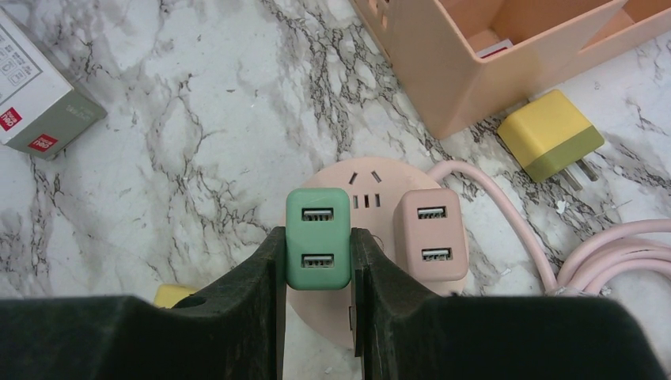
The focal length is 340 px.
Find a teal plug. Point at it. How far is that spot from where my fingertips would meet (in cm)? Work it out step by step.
Where the fingertips would meet: pixel (322, 234), depth ≈ 14.9 cm
Teal plug: pixel (317, 206), depth ≈ 13.6 cm
Forward = object depth - fingertip depth = 13.6 - 14.9 = -1.3 cm
Right of the fingertips ≈ -0.1 cm
Down from the fingertips ≈ -1.3 cm
Distance = sqrt(forward^2 + right^2 + down^2) = sqrt((-1.3)^2 + (-0.1)^2 + (-1.3)^2) = 1.8 cm
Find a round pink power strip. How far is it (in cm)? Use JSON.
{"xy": [376, 178], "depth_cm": 20.0}
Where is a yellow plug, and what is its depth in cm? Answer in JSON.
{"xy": [551, 136], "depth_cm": 20.3}
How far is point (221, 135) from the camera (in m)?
0.245
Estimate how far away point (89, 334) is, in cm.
3.2
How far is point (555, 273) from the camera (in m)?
0.210
